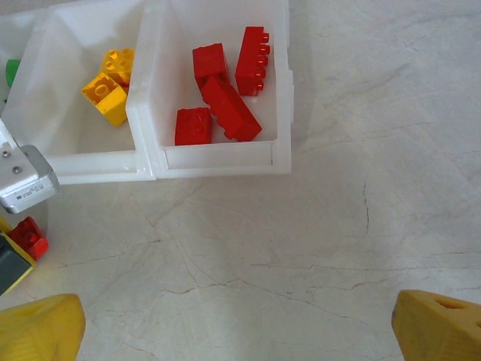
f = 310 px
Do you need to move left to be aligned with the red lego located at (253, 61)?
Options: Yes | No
No
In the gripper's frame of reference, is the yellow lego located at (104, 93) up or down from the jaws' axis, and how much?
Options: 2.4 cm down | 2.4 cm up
2.4 cm up
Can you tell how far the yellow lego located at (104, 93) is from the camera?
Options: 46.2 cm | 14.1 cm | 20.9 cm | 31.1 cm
31.1 cm
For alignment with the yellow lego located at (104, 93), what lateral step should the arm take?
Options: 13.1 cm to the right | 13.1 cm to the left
13.1 cm to the left
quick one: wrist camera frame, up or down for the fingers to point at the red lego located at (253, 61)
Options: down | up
up
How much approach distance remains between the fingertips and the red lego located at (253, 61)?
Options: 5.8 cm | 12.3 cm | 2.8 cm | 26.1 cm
26.1 cm
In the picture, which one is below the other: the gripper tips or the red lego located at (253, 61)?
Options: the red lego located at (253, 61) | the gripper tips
the gripper tips
